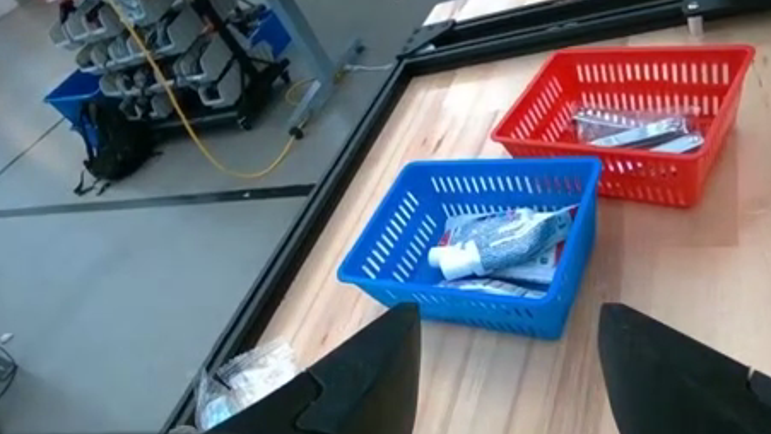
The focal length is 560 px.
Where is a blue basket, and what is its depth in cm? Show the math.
Location: (441, 188)
Edge pixels: (454, 321), (482, 161)
Span in the image = sqrt((482 - 454)^2 + (321 - 161)^2) = 162 px
True span: about 11.4 cm
Distance from the camera = focal length * true span / span in the image = 560 * 11.4 / 162 = 39.4 cm
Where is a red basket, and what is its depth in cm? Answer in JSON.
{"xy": [684, 79], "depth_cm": 40.1}
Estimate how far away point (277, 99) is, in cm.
310.5
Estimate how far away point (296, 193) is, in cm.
233.7
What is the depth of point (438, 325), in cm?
37.6
